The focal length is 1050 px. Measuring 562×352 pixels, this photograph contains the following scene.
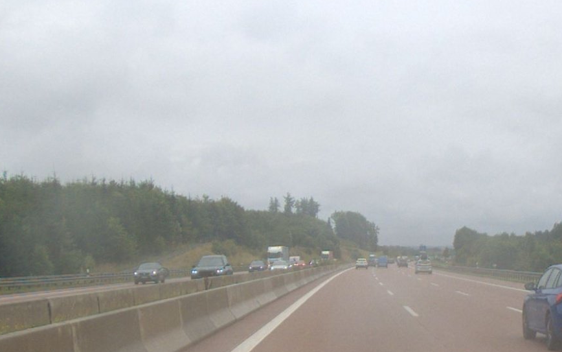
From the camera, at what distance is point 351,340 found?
19.3 metres

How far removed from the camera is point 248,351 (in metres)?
16.8

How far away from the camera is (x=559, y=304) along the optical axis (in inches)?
626

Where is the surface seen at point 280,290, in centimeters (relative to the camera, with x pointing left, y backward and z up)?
(4, -4113, -426)

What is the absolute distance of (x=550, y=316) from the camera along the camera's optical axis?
17.8m

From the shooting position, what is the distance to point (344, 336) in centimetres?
2023

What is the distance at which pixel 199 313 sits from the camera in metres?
20.2

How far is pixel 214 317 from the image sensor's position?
71.5ft

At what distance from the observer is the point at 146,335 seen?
1482cm

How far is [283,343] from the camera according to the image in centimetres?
1854

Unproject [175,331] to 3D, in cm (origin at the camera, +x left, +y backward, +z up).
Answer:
(172, -1715, -242)

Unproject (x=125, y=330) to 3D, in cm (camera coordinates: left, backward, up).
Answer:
(200, -1357, -190)
